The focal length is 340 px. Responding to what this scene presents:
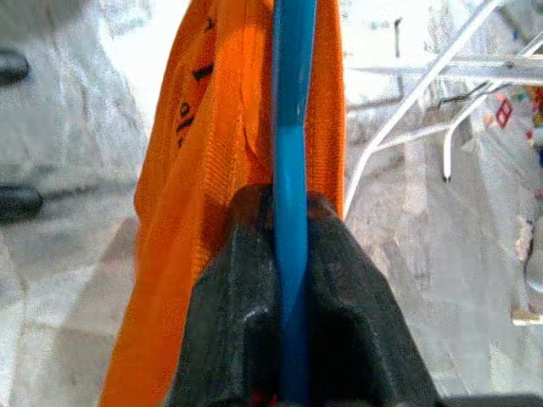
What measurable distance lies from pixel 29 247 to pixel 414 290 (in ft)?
3.430

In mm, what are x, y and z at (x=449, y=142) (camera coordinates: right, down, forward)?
(588, -186, 1132)

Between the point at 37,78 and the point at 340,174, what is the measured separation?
0.788 meters

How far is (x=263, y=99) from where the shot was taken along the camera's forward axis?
4.15 inches

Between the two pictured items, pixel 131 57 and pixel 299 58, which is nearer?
pixel 299 58

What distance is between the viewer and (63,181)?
68.4cm

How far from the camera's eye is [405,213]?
1121 mm

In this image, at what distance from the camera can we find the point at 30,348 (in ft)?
2.086

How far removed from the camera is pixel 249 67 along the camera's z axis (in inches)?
4.21

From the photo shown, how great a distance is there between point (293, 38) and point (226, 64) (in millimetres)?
43

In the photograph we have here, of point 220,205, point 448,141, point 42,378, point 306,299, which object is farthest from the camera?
point 448,141

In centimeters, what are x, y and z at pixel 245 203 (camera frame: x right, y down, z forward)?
(-0.6, 0.1, 8.2)

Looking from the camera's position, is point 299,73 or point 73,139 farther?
point 73,139

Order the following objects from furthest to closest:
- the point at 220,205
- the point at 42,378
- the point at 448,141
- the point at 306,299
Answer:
the point at 448,141
the point at 42,378
the point at 220,205
the point at 306,299

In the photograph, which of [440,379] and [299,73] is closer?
[299,73]

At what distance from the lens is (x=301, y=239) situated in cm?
6.7

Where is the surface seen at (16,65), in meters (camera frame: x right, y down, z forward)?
(-0.475, -0.251, 0.649)

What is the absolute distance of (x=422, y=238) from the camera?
1148mm

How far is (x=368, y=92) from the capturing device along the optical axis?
110.0cm

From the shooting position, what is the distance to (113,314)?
0.700 m

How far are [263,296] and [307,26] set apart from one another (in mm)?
52

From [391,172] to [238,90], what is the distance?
1.076m

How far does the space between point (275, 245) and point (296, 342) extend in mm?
18
